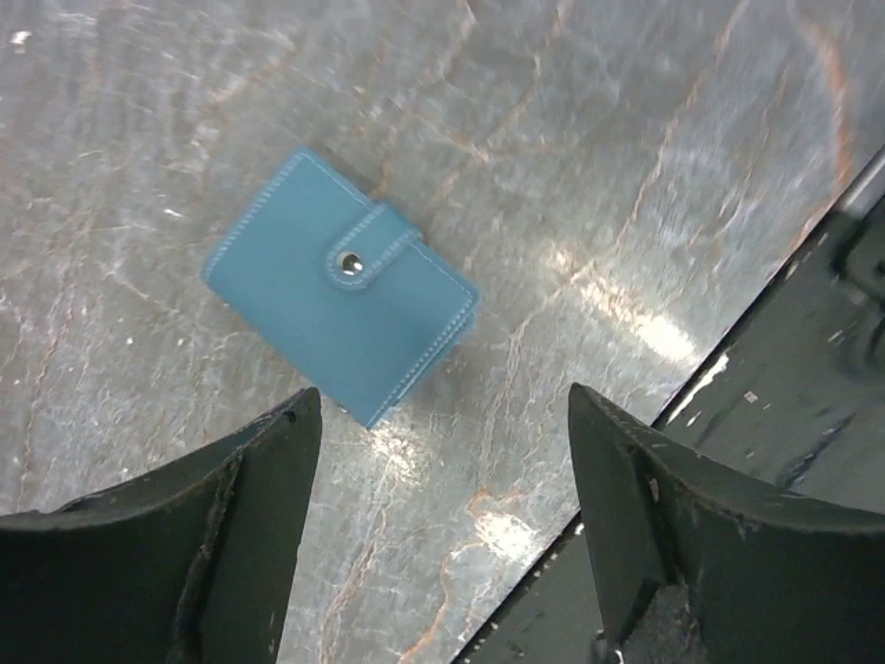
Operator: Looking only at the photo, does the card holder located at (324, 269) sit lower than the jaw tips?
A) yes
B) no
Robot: B
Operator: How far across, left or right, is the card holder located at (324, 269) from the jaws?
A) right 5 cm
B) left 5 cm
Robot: B
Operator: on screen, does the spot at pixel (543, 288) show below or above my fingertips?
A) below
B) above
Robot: B
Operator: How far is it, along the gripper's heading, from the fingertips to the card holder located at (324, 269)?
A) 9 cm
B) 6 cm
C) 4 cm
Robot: A
